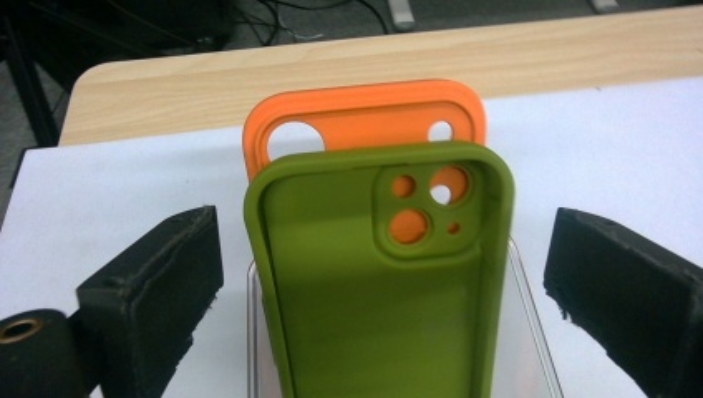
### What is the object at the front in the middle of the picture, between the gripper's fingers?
It's a green phone case with camera cutouts.

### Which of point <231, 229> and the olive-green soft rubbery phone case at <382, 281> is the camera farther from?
Point <231, 229>

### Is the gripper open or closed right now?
The gripper is open, with its two dark fingers held well apart.

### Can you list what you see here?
Two phone cases, a clear holder, black gripper fingers, a table with a white covering, and cables.

